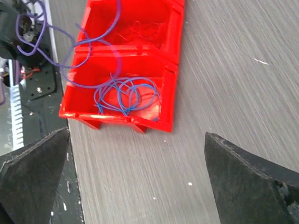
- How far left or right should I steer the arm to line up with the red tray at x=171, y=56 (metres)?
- right: 0.057 metres
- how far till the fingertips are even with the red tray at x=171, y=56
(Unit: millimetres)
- approx. 251 millimetres
